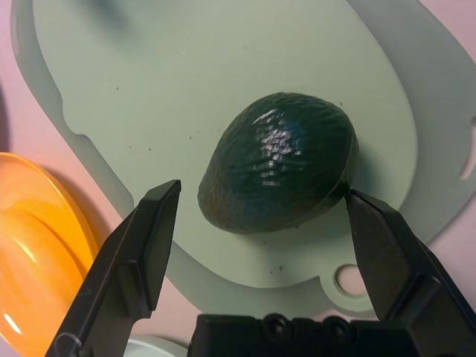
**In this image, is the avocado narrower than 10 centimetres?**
Yep.

